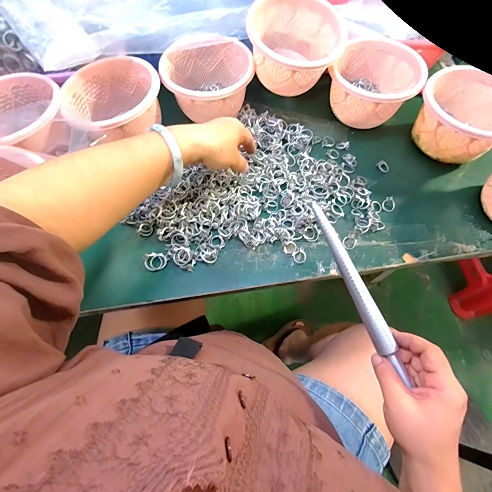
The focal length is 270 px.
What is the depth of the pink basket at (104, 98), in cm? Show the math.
Opposite edges: (60, 105), (159, 106)
Actual span: about 15.5 cm
Span in pixels = sqrt((159 - 60)^2 + (106 - 105)^2) = 99 px
Depth = focal length * actual span / span in pixels = 270 * 15.5 / 99 = 42.3 cm
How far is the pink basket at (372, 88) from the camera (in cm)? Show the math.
Opposite edges: (328, 71), (428, 71)
Actual span: about 17.1 cm
Span in pixels = 428 - 328 = 100 px
Depth = focal length * actual span / span in pixels = 270 * 17.1 / 100 = 46.2 cm
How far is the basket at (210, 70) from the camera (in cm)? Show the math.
Opposite edges: (158, 71), (254, 71)
Actual span: about 16.3 cm
Span in pixels = 254 - 158 = 96 px
Depth = focal length * actual span / span in pixels = 270 * 16.3 / 96 = 45.8 cm
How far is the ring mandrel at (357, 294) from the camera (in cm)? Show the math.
Opposite edges: (314, 203), (407, 386)
Actual span: about 22.9 cm
Span in pixels = sqrt((407 - 314)^2 + (386 - 203)^2) = 205 px
Depth = focal length * actual span / span in pixels = 270 * 22.9 / 205 = 30.2 cm
